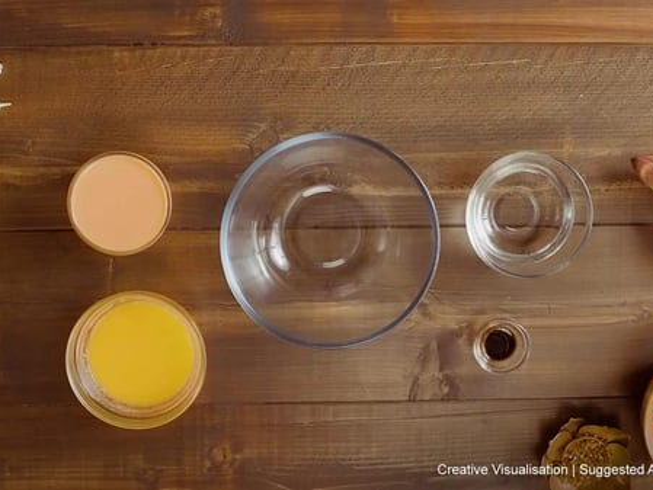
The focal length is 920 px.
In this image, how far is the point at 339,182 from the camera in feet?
3.45

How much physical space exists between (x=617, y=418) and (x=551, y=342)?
117 mm

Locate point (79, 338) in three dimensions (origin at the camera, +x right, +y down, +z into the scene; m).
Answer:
(-0.28, 0.11, 1.04)

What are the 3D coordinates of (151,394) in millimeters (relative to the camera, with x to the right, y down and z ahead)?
(-200, 172, 1050)

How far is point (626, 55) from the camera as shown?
1.06 metres

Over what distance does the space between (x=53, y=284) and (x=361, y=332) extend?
1.18 ft

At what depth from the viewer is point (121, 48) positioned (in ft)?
3.46

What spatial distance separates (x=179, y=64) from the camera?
3.46ft

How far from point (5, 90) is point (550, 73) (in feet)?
2.06

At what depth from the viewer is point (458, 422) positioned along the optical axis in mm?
1064

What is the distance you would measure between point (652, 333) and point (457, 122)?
1.09ft

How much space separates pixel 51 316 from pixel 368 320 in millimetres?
366

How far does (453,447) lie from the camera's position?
41.9 inches

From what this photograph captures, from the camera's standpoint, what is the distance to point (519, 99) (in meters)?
1.06

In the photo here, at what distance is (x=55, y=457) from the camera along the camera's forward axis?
1.06 metres

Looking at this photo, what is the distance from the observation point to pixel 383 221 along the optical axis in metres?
1.05

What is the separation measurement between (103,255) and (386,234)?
0.32 meters

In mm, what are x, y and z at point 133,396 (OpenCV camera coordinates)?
(-222, 174, 1051)
